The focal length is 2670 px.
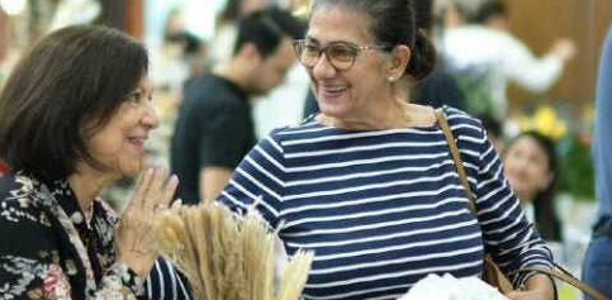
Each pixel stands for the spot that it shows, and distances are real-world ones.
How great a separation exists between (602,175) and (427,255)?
135cm

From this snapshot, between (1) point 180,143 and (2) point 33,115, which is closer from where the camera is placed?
(2) point 33,115

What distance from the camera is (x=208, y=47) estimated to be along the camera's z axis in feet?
44.6

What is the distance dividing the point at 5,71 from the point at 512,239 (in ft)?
22.9

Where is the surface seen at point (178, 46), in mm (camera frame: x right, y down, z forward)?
(-652, -530, 13609)

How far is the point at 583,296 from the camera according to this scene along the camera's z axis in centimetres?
545

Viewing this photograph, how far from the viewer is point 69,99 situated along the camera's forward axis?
3.19m

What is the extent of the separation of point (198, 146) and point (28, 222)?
12.4 ft

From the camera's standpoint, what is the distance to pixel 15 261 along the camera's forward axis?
3.07 m

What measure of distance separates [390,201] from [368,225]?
6 cm

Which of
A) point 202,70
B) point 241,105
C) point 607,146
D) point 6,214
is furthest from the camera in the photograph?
point 202,70

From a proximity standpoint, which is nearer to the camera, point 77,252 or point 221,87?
point 77,252

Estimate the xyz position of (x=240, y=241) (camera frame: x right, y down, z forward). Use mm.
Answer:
(-78, 108, 3148)

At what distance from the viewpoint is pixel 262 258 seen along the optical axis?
317 cm

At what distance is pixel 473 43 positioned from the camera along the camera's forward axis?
13.1 metres

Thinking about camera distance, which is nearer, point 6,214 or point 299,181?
point 6,214

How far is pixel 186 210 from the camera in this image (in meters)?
3.16

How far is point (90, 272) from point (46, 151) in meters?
0.16

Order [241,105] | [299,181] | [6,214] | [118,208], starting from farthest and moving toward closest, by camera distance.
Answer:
[118,208] → [241,105] → [299,181] → [6,214]

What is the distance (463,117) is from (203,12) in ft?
56.3

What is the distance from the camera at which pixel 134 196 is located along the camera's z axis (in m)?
3.37

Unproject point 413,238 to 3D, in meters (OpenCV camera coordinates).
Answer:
(0.15, 0.12, 3.61)

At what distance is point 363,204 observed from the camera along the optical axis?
3.62 meters
